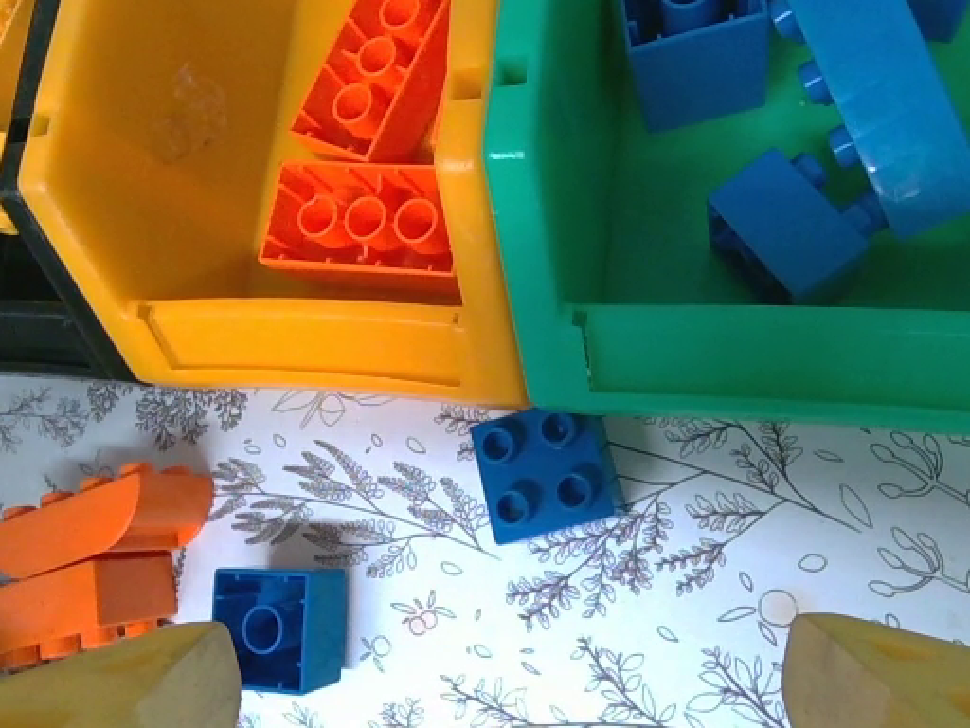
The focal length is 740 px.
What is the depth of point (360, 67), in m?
0.222
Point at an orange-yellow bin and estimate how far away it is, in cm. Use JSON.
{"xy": [196, 29], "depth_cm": 21.9}
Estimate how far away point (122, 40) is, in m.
0.195
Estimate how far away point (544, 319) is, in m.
0.158
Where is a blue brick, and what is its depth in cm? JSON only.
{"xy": [283, 617], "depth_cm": 19.9}
